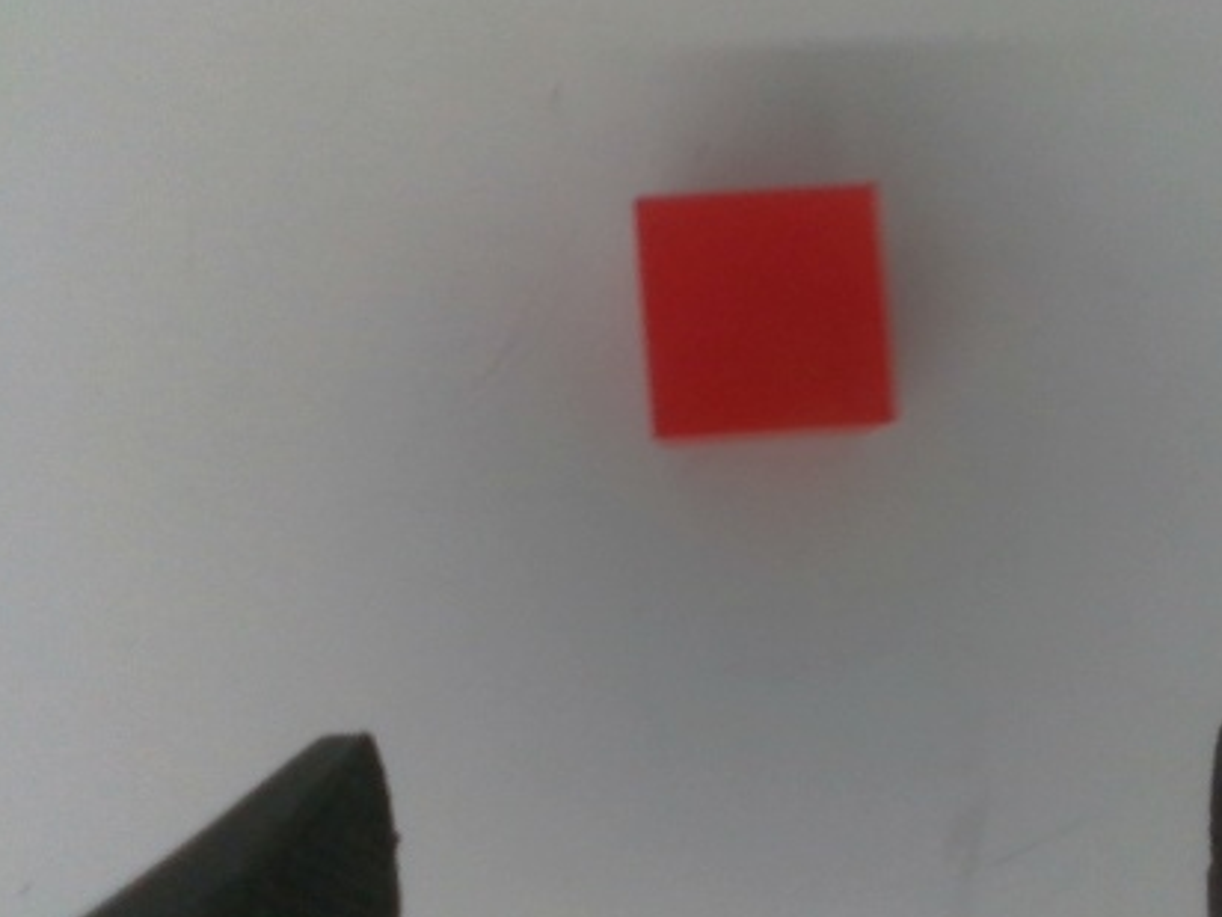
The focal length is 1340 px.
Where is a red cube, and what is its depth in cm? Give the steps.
Location: (760, 262)
Edges: (757, 190), (772, 430)
Size in pixels = √((772 - 757)² + (430 - 190)²) = 240 px
Actual size ≈ 4.7 cm
Depth = focal length · actual size / size in pixels = 1340 · 4.7 / 240 = 26.2 cm
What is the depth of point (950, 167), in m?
0.32
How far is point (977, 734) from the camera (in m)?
0.31
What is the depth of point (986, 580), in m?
0.31
